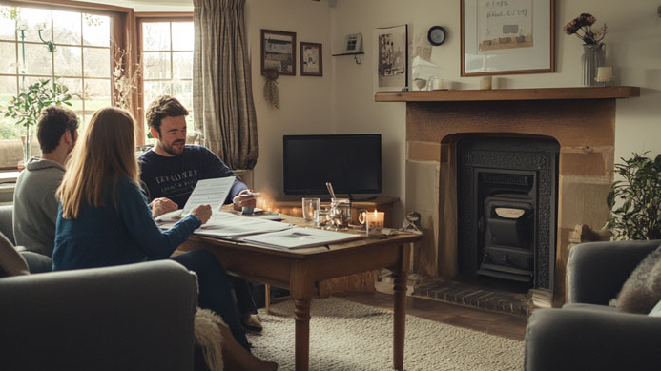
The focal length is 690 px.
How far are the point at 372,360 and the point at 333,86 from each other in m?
2.82

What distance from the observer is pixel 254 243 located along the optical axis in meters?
2.67

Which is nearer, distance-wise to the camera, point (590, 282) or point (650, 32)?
point (590, 282)

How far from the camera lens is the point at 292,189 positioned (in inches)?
200

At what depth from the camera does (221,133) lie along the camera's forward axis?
498 cm

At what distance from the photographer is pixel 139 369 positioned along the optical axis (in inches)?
82.8

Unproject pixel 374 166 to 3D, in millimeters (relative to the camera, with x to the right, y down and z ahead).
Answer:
(320, -141, 5058)

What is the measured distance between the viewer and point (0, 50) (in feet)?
15.2

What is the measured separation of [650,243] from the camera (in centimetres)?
268

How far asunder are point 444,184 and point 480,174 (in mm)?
260

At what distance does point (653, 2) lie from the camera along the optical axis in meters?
3.84

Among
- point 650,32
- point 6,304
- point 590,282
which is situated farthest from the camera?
point 650,32

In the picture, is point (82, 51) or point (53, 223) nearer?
point (53, 223)

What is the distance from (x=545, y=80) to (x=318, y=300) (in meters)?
1.97

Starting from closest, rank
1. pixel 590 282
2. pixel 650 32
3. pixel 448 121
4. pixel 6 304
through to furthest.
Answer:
pixel 6 304, pixel 590 282, pixel 650 32, pixel 448 121

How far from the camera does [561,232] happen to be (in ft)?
13.9

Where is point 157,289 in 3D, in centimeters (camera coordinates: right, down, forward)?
(-53, 32, 209)

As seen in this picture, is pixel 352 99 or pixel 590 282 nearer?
pixel 590 282

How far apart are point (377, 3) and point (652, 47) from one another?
2.05 meters

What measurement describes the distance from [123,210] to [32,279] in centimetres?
55

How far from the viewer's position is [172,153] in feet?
12.1

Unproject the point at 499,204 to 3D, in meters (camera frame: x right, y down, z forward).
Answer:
(1.14, 0.13, 4.71)

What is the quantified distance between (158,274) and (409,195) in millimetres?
3191
